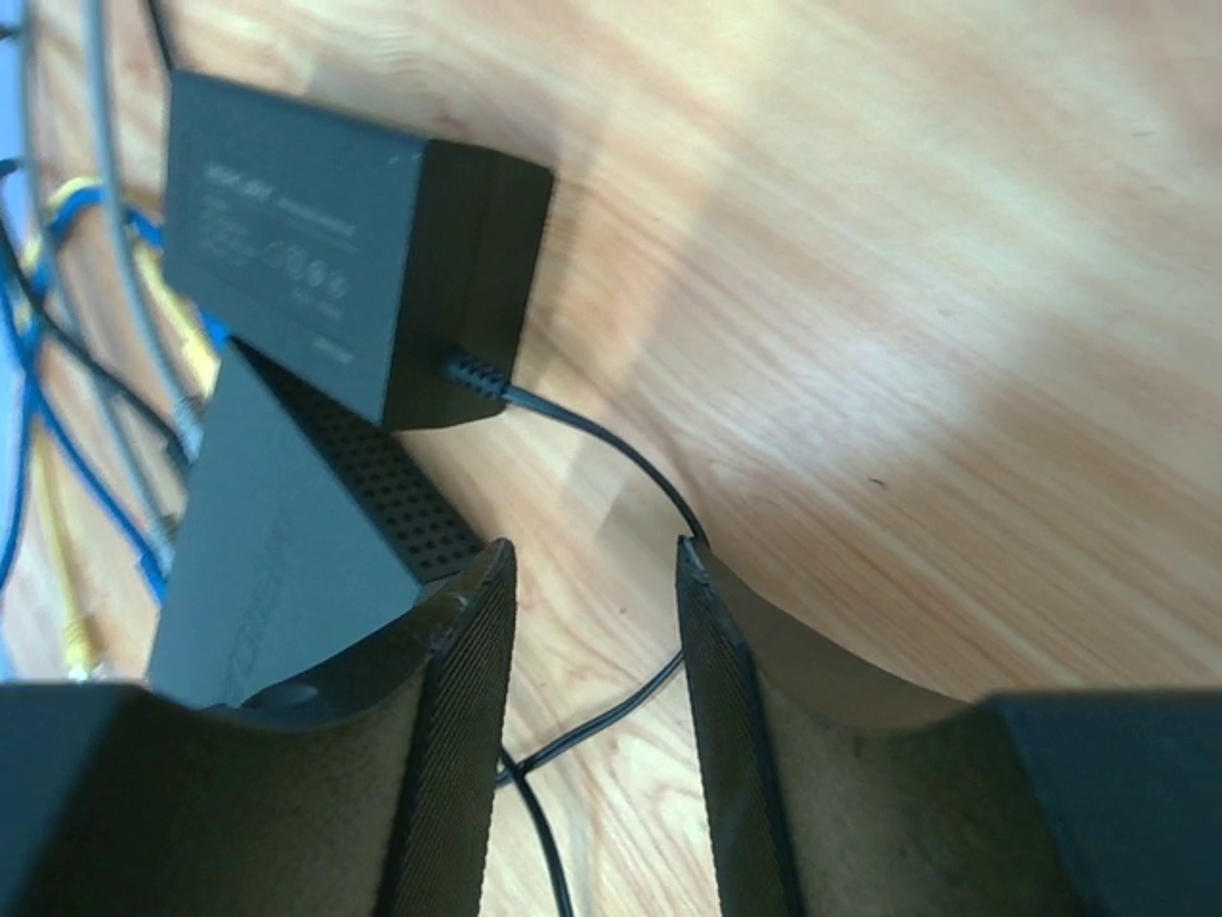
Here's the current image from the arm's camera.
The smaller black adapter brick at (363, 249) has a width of 2.2 inches.
